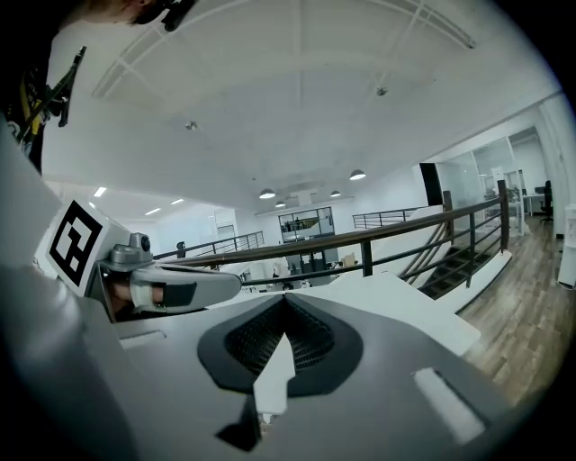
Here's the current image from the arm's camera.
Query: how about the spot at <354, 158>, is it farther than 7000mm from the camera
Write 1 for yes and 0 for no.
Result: 0
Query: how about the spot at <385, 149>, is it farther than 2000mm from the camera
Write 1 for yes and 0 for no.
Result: 1
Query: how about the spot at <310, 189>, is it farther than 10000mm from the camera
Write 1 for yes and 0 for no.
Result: 0
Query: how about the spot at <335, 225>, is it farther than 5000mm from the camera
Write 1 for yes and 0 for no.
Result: 1
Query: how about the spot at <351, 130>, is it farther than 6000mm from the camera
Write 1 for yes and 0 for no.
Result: 0
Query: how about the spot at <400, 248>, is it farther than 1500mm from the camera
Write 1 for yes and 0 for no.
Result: 1
